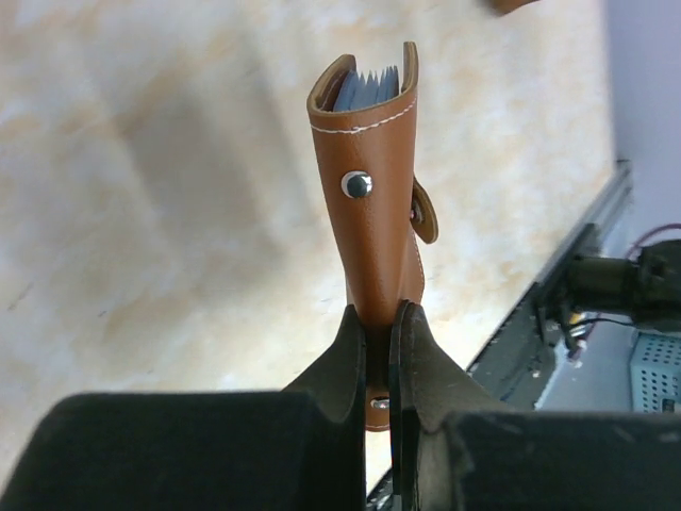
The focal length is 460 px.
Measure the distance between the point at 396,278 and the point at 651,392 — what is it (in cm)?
84.8

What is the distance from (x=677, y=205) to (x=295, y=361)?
70.3cm

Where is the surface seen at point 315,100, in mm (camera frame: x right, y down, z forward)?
(-5, -34, 103)

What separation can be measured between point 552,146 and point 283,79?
35.4 cm

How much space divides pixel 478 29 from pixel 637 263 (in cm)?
29.8

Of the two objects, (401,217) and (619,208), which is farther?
(619,208)

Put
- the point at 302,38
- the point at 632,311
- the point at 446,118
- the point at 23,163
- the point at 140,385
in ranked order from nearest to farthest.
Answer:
1. the point at 23,163
2. the point at 140,385
3. the point at 302,38
4. the point at 446,118
5. the point at 632,311

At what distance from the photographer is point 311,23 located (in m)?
0.232

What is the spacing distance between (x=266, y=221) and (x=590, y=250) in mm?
480

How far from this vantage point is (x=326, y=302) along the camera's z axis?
0.825 ft

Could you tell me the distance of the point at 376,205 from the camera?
103 millimetres

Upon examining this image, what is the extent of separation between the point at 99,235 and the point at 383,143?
0.121 m

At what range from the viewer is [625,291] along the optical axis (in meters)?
0.453

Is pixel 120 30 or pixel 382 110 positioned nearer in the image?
pixel 382 110

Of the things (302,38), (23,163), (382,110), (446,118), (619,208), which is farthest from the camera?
(619,208)

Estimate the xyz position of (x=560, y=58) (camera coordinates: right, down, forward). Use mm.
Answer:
(237, -213, 470)

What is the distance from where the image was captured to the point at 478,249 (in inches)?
14.46

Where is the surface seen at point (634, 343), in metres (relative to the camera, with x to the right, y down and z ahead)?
(0.529, 0.158, 0.772)

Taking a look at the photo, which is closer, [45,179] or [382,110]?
[382,110]

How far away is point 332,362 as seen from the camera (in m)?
0.098

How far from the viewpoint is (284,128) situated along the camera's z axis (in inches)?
8.88

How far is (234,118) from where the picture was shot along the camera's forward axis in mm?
206

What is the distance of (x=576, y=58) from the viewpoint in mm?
507
